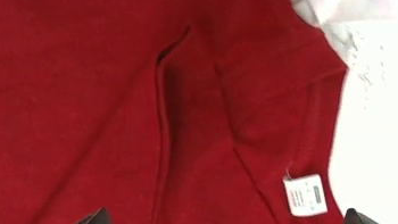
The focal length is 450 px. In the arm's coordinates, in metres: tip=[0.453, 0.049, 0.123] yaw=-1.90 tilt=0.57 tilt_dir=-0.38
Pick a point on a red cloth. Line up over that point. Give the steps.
Red cloth: pixel (17, 60)
Spot straight below the gripper: (219, 144)
Gap right in the picture: about -0.105 m
Gap up in the picture: about 0.048 m
Picture right, in the arm's axes = (cos(yaw), sin(yaw)) = (cos(-1.90), sin(-1.90)) = (-0.323, -0.946)
Picture up, in the arm's axes = (-sin(yaw), cos(yaw)) = (0.946, -0.323)
Move = gap right * picture right + gap up * picture up = -0.105 * (-0.323, -0.946) + 0.048 * (0.946, -0.323) = (0.079, 0.084) m
Target = tip + move = (0.453, 0.049) + (0.079, 0.084) = (0.532, 0.133) m
Distance to move = sqrt(0.079^2 + 0.084^2) = 0.115 m
Lined up before moving (within 0.02 m)? 0.115 >= 0.02, so no
